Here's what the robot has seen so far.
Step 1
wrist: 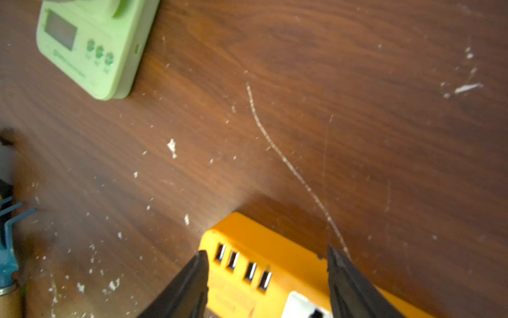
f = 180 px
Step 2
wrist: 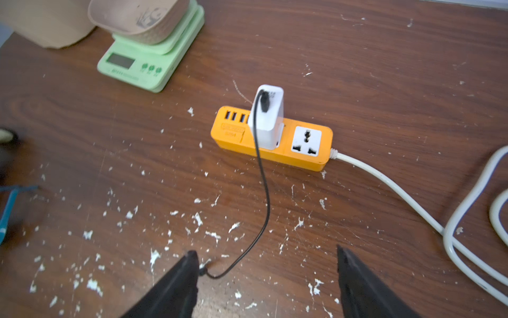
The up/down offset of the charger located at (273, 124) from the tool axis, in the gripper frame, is 36 millimetres up.
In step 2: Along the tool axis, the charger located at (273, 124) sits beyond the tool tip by 121 millimetres.
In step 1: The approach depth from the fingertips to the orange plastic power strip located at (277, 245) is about 19 millimetres.
